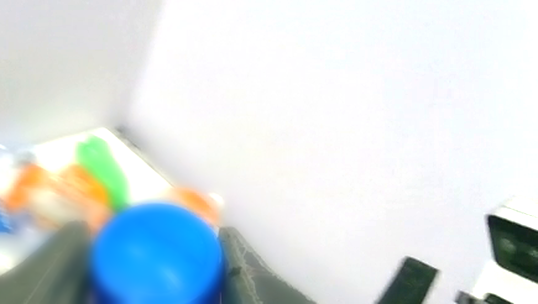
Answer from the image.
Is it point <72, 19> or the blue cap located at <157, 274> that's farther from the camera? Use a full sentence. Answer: Comparing the blue cap located at <157, 274> and point <72, 19>, the more distant object is point <72, 19>.
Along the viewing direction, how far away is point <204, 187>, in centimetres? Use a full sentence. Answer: Point <204, 187> lies at roughly 100.1 centimetres from the camera.
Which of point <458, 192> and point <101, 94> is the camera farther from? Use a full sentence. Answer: Of the two, point <458, 192> and point <101, 94>, the farther is point <101, 94>.
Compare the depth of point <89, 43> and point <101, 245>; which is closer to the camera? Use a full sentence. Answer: Looking at point <89, 43> and point <101, 245>, the camera sits closer to point <101, 245>.
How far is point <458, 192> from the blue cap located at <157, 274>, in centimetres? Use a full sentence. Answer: Measured point to point, point <458, 192> and the blue cap located at <157, 274> are 71.2 centimetres apart.
